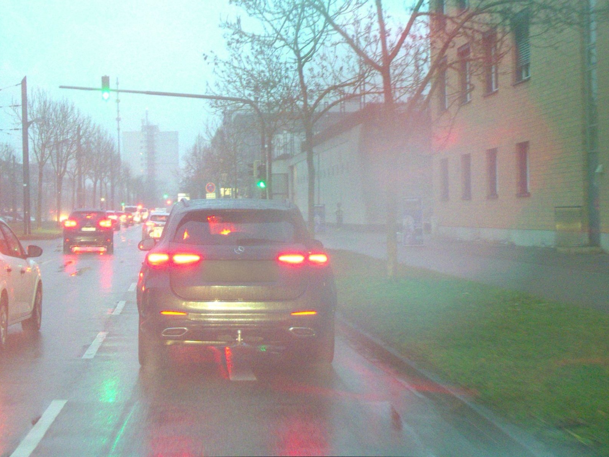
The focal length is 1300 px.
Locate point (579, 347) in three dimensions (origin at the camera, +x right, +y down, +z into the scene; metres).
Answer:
(2.68, 1.15, 12.77)

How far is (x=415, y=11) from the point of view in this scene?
2223 centimetres

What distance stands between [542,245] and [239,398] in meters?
27.2

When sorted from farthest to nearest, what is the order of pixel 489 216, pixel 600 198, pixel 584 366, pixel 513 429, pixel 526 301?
1. pixel 489 216
2. pixel 600 198
3. pixel 526 301
4. pixel 584 366
5. pixel 513 429

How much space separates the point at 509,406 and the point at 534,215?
2932cm

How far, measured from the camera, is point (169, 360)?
37.0 ft

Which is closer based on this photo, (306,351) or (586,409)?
(586,409)

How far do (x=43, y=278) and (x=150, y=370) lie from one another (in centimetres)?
232

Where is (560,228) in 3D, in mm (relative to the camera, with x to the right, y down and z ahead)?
(6943, 0, 35330)

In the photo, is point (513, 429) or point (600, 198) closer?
point (513, 429)

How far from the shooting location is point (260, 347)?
11351 mm

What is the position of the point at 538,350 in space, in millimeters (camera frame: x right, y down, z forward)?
(2239, 1162, 12493)

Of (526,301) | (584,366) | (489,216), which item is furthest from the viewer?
(489,216)

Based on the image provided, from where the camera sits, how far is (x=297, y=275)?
11.4 meters

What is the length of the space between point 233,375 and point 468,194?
119 ft

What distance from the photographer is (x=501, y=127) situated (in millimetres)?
41964

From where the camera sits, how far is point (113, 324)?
11396mm

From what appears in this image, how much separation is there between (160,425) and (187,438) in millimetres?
261

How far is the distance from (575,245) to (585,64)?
457 cm

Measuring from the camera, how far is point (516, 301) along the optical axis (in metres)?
18.4

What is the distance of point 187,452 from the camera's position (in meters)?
11.2

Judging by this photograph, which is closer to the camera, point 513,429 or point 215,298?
point 513,429

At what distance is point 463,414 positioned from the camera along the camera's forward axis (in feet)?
31.1
